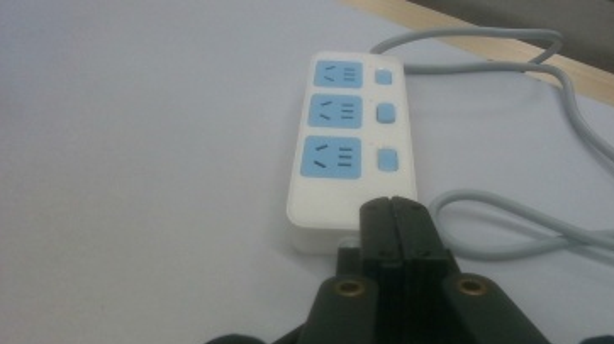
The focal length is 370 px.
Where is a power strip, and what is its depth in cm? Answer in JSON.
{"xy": [353, 168], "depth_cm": 21.2}
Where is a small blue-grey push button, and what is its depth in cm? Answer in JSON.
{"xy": [385, 107], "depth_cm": 24.6}
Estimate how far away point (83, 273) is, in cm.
19.6
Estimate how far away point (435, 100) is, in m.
0.303
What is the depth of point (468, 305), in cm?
6.6
